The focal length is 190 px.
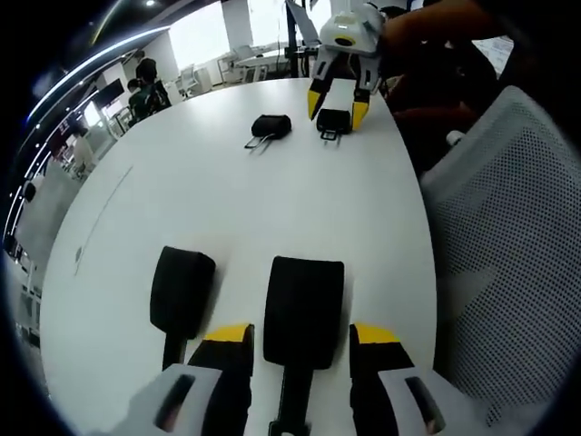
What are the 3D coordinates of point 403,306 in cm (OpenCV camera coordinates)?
(8.6, 6.2, 13.2)

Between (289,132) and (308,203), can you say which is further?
(289,132)

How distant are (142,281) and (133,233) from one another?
82 mm

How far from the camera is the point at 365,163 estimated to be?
0.218m

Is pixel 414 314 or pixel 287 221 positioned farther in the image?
pixel 287 221

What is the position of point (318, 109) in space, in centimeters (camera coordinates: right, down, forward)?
(3.0, -18.8, 25.6)

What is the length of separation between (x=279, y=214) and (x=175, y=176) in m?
0.190

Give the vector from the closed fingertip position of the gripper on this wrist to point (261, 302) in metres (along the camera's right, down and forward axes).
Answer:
(-0.033, -0.001, 0.030)

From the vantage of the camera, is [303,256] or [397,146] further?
[397,146]

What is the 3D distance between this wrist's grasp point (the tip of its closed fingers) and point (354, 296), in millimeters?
49

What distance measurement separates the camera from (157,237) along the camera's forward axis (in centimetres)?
18.7

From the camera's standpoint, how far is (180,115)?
41.0 centimetres

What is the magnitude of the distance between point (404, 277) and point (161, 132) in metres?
0.597

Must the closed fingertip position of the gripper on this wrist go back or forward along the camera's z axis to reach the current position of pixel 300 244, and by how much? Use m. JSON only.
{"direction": "forward", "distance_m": 0.053}

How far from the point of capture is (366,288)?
0.144 m

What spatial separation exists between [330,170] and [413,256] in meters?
0.131

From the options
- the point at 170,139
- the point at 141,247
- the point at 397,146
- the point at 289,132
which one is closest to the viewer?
the point at 141,247

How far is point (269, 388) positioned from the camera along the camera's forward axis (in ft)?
0.355

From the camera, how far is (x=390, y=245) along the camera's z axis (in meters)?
0.160

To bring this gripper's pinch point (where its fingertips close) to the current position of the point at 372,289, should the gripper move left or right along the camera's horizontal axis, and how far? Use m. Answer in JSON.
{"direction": "right", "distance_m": 0.056}

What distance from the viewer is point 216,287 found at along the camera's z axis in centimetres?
15.3

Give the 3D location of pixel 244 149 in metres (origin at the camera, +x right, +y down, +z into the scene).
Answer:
(-0.078, -0.117, 0.252)

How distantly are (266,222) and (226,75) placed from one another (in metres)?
4.661

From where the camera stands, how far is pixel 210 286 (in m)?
0.151

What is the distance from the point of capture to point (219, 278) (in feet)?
0.517

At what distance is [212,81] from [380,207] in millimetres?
4896

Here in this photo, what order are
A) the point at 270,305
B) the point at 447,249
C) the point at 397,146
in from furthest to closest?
the point at 397,146
the point at 447,249
the point at 270,305
